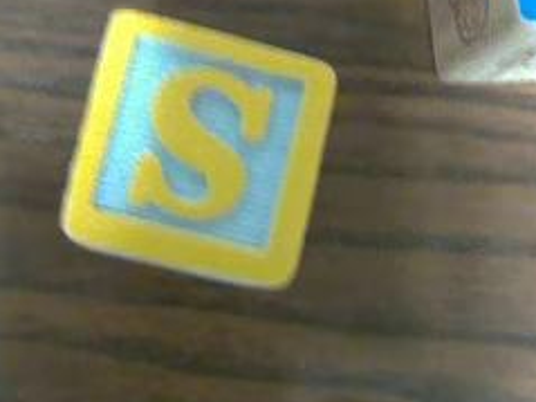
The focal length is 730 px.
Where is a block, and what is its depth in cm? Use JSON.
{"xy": [211, 104], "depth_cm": 9.2}
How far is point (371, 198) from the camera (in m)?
0.12
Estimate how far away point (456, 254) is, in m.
0.13
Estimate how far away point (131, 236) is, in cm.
9.1
